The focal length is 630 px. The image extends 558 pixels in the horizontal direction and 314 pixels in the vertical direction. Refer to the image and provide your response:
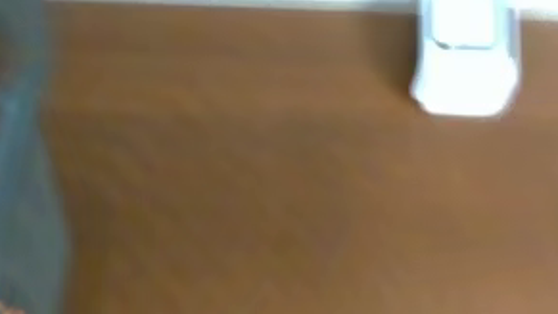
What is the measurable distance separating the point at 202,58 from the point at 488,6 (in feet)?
0.982

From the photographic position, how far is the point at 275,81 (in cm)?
66.3

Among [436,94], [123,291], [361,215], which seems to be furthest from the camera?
[436,94]

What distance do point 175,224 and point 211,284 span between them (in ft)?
0.218

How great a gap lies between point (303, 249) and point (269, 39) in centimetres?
24.7

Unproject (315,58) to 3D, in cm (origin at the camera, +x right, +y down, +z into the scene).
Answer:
(4.0, -10.7, 68.1)

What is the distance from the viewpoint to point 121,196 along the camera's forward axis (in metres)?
0.585

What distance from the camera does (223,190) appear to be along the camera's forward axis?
59.7cm

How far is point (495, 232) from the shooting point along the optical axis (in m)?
0.596

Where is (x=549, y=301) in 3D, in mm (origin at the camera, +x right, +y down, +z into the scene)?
(249, 134, 565)

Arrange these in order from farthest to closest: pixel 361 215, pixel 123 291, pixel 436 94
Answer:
pixel 436 94 → pixel 361 215 → pixel 123 291

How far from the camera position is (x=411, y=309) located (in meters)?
0.553

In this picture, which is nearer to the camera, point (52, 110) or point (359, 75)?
point (52, 110)

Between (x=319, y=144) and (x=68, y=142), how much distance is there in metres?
0.246

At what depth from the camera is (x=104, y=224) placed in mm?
570

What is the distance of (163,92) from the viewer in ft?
2.117

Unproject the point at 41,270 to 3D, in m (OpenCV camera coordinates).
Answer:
(-0.186, 0.089, 0.486)

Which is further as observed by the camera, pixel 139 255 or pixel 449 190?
pixel 449 190

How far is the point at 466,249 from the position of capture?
58.5cm

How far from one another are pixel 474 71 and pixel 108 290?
40.3cm

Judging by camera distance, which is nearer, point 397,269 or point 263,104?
point 397,269

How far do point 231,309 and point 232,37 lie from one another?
302 mm

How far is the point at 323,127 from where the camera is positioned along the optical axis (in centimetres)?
63.9
